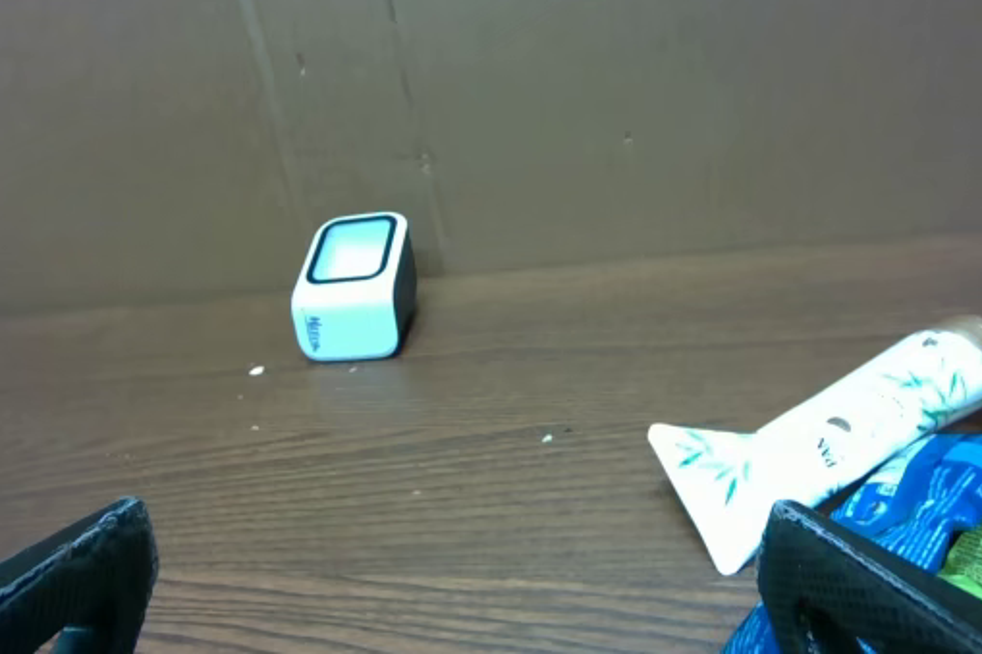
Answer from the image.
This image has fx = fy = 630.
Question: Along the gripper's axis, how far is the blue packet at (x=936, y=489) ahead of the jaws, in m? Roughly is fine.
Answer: Around 0.13m.

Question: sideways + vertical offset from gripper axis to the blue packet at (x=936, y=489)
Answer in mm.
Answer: Right 201mm, down 106mm.

